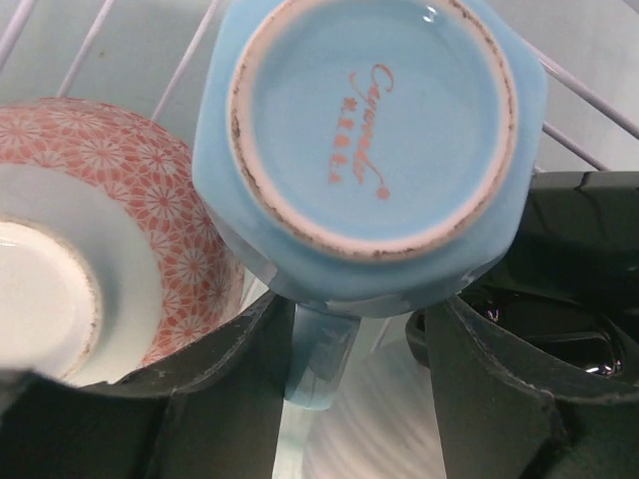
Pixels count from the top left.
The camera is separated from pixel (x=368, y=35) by eight centimetres.
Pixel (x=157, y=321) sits thirteen centimetres from the camera.
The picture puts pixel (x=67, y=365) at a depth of twelve centimetres.
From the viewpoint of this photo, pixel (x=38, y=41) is eighteen centimetres away.
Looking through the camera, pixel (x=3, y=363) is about twelve centimetres away.
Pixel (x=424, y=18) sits eight centimetres from the camera.
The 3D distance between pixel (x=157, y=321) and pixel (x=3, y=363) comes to four centimetres.
